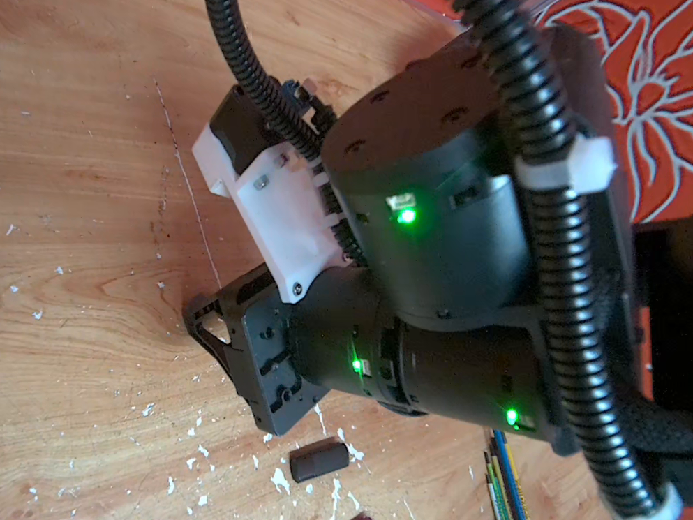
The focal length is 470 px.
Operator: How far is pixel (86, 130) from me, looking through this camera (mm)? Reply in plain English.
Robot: The camera is separated from pixel (86, 130) by 277 mm.
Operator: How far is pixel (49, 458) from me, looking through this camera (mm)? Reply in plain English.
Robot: The camera is separated from pixel (49, 458) by 205 mm.
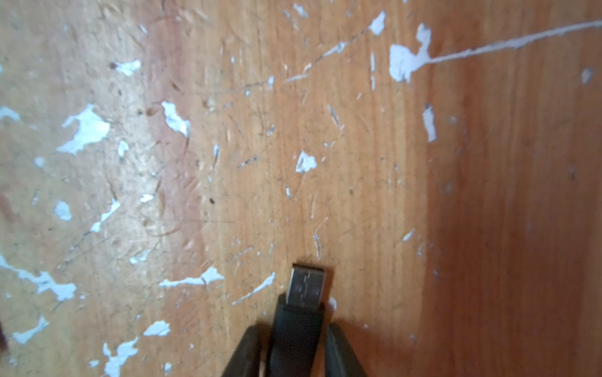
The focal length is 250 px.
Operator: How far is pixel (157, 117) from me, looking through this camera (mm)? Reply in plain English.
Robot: The camera is separated from pixel (157, 117) by 82 mm.
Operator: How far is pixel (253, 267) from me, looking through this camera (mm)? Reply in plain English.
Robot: The camera is separated from pixel (253, 267) by 92 mm.
